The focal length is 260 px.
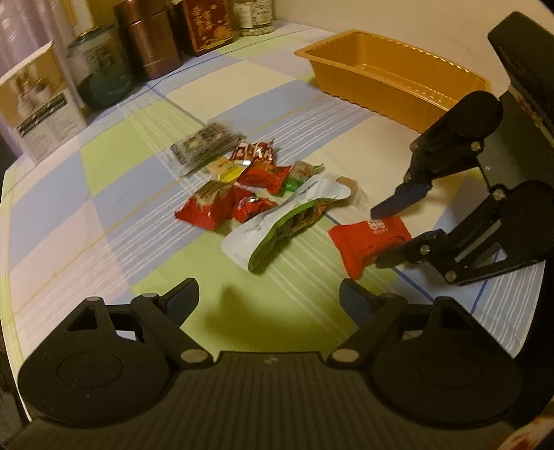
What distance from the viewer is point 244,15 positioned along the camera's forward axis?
487 mm

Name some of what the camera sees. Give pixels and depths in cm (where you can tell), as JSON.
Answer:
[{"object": "checked tablecloth", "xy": [103, 193], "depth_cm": 26.8}, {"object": "white box", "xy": [41, 103]}]

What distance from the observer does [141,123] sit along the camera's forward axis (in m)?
0.35

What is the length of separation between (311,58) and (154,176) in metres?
0.24

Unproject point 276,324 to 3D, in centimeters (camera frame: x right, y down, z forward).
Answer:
(0.5, 7.7, 17.8)

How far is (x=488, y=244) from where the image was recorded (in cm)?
11.0

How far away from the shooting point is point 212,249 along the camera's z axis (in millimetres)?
218

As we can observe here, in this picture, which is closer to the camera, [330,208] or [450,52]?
[330,208]

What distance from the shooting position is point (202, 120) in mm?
332

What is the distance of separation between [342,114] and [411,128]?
0.307 ft

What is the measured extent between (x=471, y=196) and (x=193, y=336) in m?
0.31

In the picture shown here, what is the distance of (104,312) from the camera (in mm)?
75

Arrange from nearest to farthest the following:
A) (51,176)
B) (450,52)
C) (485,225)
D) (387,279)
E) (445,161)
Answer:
(485,225)
(445,161)
(387,279)
(51,176)
(450,52)

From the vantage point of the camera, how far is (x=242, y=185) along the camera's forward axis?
25.3 cm

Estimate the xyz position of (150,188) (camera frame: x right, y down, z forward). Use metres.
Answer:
(-0.131, -0.034, 0.265)

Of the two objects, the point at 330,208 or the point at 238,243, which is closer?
the point at 238,243

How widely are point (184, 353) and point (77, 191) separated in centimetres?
32.6

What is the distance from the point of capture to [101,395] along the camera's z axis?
39mm
